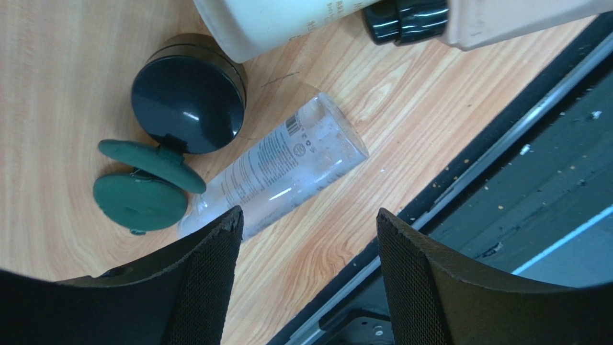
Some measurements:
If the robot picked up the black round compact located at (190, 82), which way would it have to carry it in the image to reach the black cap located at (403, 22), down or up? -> up
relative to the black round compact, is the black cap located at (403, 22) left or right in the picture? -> right
